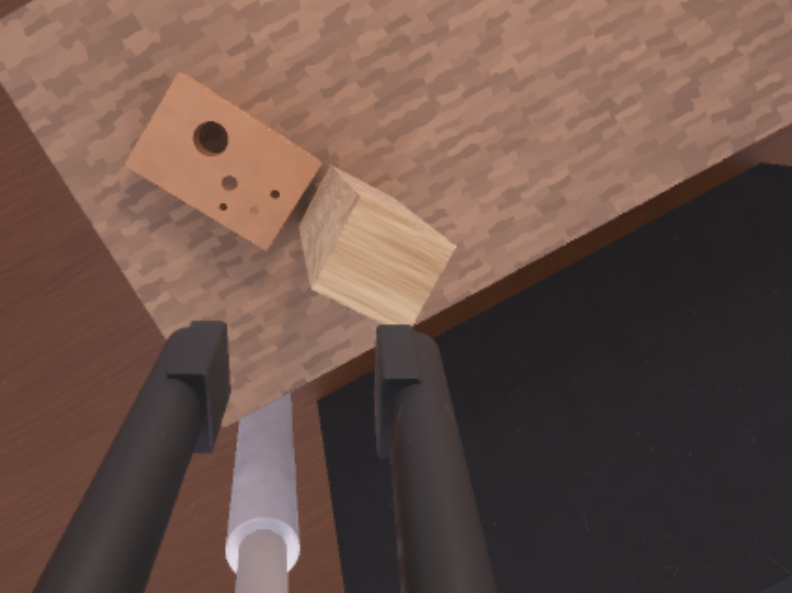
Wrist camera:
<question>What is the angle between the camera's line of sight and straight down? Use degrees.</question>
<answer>20 deg</answer>
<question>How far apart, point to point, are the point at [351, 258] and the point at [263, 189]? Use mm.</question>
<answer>216 millimeters</answer>
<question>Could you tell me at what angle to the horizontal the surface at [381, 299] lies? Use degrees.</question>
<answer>0 deg</answer>
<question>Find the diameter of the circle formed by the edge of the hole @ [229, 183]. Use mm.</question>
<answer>16 millimeters</answer>
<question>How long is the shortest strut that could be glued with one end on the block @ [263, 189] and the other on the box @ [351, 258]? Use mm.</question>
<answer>14 millimeters</answer>
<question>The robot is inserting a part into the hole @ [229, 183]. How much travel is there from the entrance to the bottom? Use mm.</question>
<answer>11 millimeters</answer>
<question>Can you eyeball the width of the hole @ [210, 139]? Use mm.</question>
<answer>35 millimeters</answer>
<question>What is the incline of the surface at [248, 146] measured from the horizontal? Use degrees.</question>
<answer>0 deg</answer>
